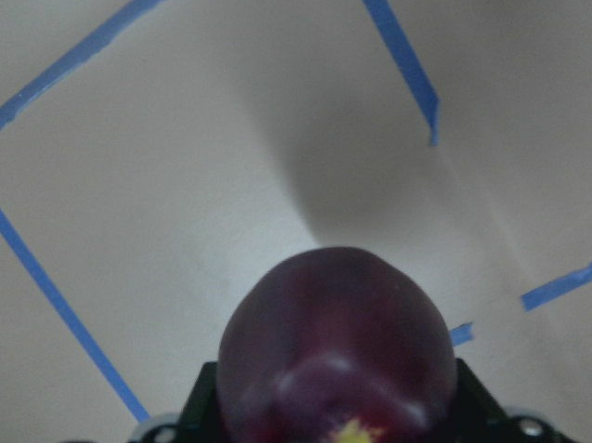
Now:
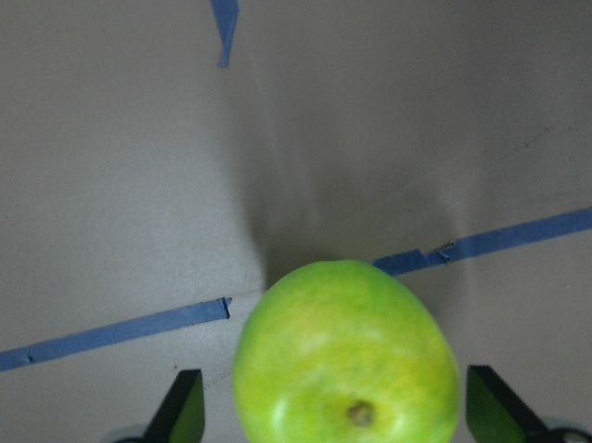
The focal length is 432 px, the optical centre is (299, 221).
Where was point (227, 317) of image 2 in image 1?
[471, 338]
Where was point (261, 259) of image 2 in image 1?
[493, 285]
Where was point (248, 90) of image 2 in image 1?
[456, 157]
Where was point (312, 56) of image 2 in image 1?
[503, 117]
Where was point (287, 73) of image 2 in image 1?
[485, 136]
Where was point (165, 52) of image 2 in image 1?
[386, 148]
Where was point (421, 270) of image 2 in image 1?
out of view
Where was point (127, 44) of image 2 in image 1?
[357, 150]
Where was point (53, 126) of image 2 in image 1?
[311, 225]
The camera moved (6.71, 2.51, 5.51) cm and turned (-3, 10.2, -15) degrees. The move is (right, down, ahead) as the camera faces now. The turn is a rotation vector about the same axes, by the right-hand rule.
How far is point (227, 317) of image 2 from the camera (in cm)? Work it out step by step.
Same point in image 1: (471, 338)
Lens distortion: small
With the camera's turn undone = (471, 338) rotated by (3, -10.2, 15) degrees = (356, 338)
Disparity in x = 356 - 227 = 129 px
Pixels from centre = 356 - 299 = 57 px
Depth = (focal length · move right - pixels from centre · move ahead) / disparity = (432 · 6.71 - 57 · 5.51) / 129 = (2898.72 - 314.07) / 129 = 2584.65 / 129 = 20.0 cm
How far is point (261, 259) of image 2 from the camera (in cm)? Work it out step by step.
Same point in image 1: (493, 285)
Lens distortion: small
With the camera's turn undone = (493, 285) rotated by (3, -10.2, 15) degrees = (388, 294)
Disparity in x = 388 - 261 = 127 px
Pixels from centre = 388 - 299 = 89 px
Depth = (focal length · move right - pixels from centre · move ahead) / disparity = (432 · 6.71 - 89 · 5.51) / 127 = (2898.72 - 490.39) / 127 = 2408.33 / 127 = 19.0 cm
